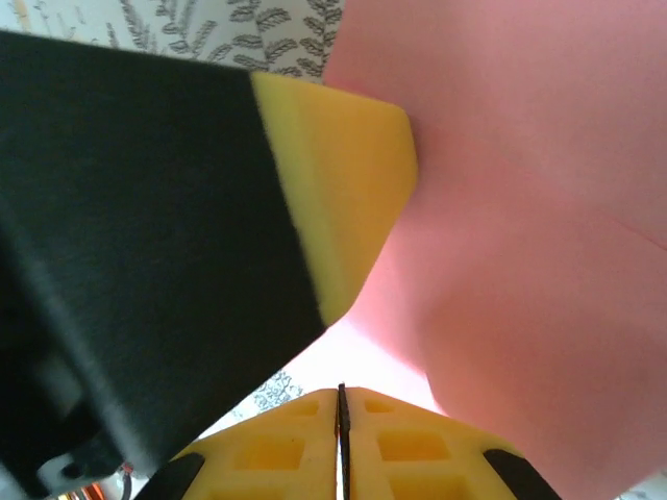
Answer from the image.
[request] depth of pixel [436, 59]
[reply] 7.4 centimetres
[request] Give me the depth of pixel [579, 249].
[reply] 6.9 centimetres
[request] please estimate depth for pixel [132, 28]
[reply] 13.5 centimetres
[request] Is it pixel [463, 366] or pixel [275, 367] that's farther from the camera?
[reply] pixel [463, 366]
